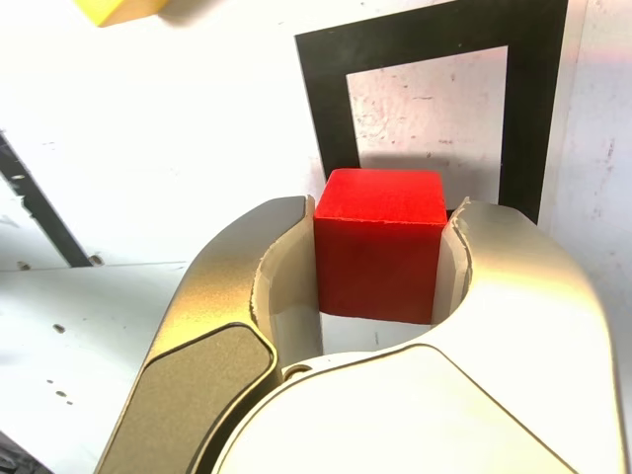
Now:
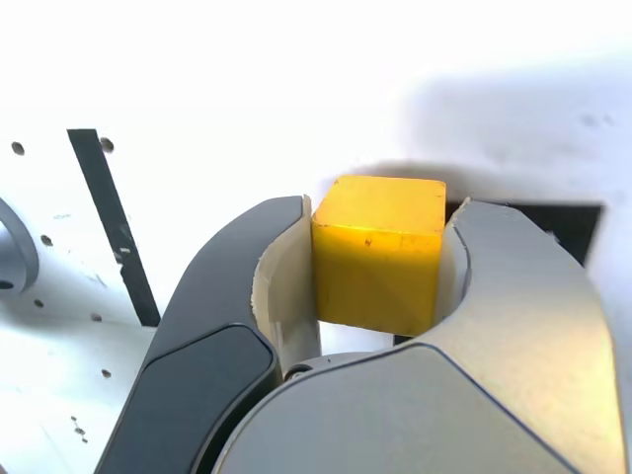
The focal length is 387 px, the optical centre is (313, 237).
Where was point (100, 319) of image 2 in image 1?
[28, 267]
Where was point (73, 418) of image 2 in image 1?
[49, 381]
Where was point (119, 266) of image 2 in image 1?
[20, 197]
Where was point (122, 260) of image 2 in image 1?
[21, 189]
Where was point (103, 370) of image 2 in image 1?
[55, 325]
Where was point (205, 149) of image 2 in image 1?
[48, 16]
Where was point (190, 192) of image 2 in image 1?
[54, 83]
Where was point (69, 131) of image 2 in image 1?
out of view
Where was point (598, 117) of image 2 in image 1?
out of view
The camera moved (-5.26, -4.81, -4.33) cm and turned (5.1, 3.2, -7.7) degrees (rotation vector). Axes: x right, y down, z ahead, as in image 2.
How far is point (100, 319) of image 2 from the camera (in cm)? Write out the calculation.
Match in image 1: (28, 267)
Lens distortion: small
With the camera's turn undone = (28, 267) rotated by (-5.1, -3.2, 7.7) degrees = (-13, 262)
Shift in x = -13 - 100 = -113 px
Pixels from centre = -13 - 313 = -326 px
Depth = (focal length × move right - pixels from centre × move ahead) / shift = (387 × (-5.26) - (-326) × (-4.33)) / (-113) = (-2035.62 - 1411.58) / (-113) = -3447.2 / (-113) = 30.5 cm
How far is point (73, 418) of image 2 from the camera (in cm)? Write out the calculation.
Match in image 1: (49, 381)
Lens distortion: small
With the camera's turn undone = (49, 381) rotated by (-5.1, -3.2, 7.7) degrees = (-15, 387)
Shift in x = -15 - 73 = -88 px
Pixels from centre = -15 - 313 = -328 px
Depth = (focal length × move right - pixels from centre × move ahead) / shift = (387 × (-5.26) - (-328) × (-4.33)) / (-88) = (-2035.62 - 1420.24) / (-88) = -3455.86 / (-88) = 39.3 cm
